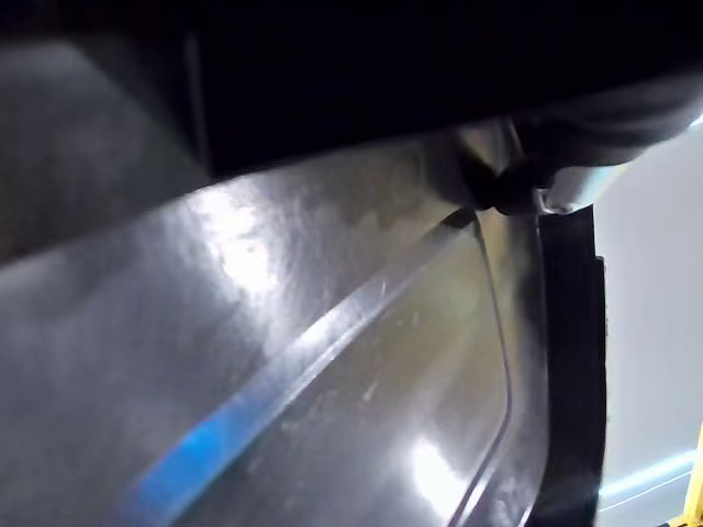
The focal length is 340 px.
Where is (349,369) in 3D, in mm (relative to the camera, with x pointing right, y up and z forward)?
(-3, -22, 91)

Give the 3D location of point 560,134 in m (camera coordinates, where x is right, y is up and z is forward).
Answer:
(0.056, 0.043, 0.096)

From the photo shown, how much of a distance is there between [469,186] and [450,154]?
1.9 cm

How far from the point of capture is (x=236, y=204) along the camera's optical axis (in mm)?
63

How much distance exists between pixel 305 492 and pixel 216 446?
29 mm

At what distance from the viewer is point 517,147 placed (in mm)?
164

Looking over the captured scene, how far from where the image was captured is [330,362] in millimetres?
83

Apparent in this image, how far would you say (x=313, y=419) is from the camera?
0.260 ft

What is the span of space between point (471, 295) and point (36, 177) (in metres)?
0.149

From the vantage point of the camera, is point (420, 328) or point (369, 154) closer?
point (369, 154)

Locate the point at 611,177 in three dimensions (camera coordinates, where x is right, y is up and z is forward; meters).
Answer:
(0.079, 0.035, 0.108)

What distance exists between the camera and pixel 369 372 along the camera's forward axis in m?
0.100

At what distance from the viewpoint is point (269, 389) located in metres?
0.070

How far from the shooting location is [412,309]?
0.116 meters

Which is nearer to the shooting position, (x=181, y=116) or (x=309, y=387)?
(x=181, y=116)

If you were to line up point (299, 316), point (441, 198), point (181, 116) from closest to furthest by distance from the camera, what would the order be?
point (181, 116), point (299, 316), point (441, 198)

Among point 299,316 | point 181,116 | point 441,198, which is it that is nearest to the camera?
point 181,116

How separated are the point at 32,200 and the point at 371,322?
0.267 feet

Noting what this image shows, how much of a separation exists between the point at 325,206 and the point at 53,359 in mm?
56

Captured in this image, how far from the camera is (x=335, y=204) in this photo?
83 mm

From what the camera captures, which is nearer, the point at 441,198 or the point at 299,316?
the point at 299,316

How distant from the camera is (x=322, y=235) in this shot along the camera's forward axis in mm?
80

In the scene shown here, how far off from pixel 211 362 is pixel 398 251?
0.065m
